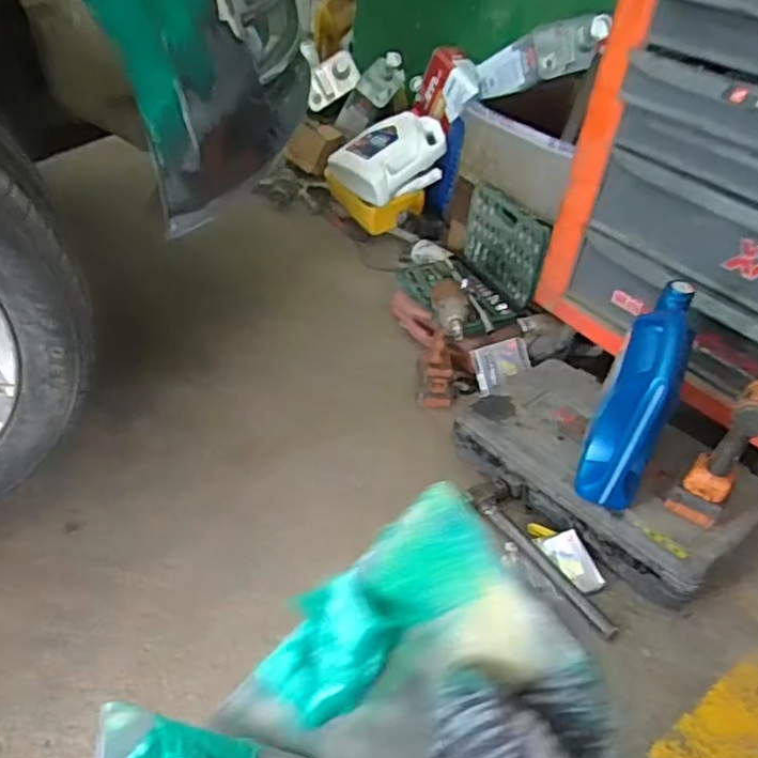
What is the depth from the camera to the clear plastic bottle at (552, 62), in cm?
141.9
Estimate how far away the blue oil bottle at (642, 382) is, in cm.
103.8
